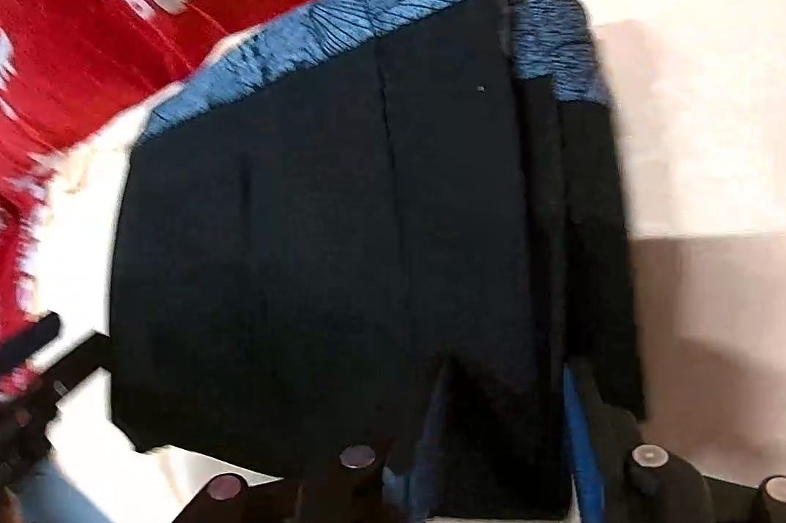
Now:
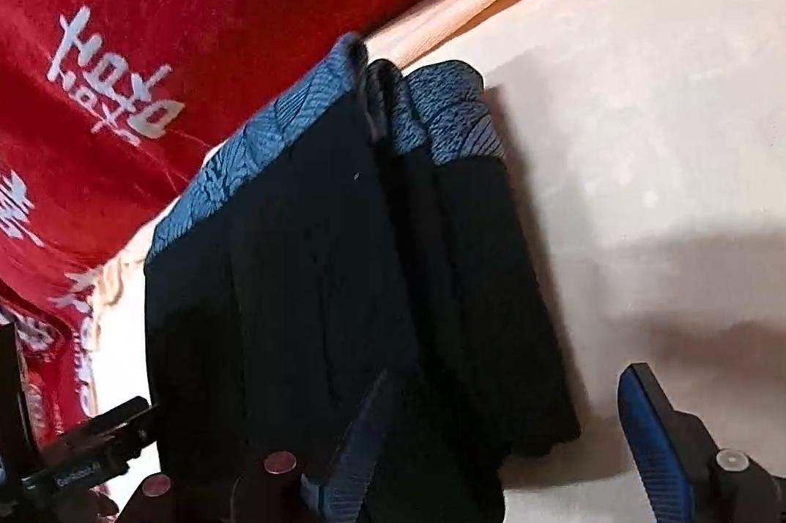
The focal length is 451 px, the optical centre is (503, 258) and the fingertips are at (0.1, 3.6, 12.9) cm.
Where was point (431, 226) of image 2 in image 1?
[551, 166]
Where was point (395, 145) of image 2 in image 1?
[518, 67]
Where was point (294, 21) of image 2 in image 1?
out of view
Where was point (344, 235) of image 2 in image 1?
[438, 151]
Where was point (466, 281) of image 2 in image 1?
[580, 235]
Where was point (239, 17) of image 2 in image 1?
out of view
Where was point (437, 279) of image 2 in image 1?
[551, 225]
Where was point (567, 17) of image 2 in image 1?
out of view
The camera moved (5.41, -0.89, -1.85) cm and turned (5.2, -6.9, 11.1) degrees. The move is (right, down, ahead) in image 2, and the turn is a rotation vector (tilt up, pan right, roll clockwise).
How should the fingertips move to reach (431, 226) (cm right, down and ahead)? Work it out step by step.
Match in image 1: (551, 166)
Lens distortion: small
With the camera's turn undone = (551, 166) rotated by (-5.2, 6.9, -11.1) degrees = (591, 194)
Disparity in x = 591 − 431 = 160 px
Pixels from centre = 591 − 503 = 88 px
Depth = (focal length × move right − pixels from centre × move ahead) / disparity = (451 × 5.41 − 88 × (-1.85)) / 160 = (2439.91 − (-162.8)) / 160 = 2602.71 / 160 = 16.3 cm
Right of the camera = (x − centre x) × depth / focal length = (431 − 503) × 16.3 / 451 = -2.6 cm
Down from the camera = (y − centre y) × depth / focal length = (226 − 258) × 16.3 / 451 = -1.2 cm
From the fingertips = (right, down, depth) − fingertips = (-2.6, -1.2, 16.3) − (0.1, 3.6, 12.9) = (-2.7, -4.8, 3.4) cm
Would closing now pinch that exact spot? no
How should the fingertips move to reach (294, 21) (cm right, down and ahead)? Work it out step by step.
Match in image 1: out of view, so can't triangulate
Depth by eye ≈ 23.6 cm
Right of the camera ≈ -13.3 cm
Down from the camera ≈ -15.1 cm
From the fingertips = (right, down, depth) − fingertips = (-13.3, -15.1, 23.6) − (0.1, 3.6, 12.9) = (-13.4, -18.7, 10.7) cm
Would closing now pinch that exact spot? no
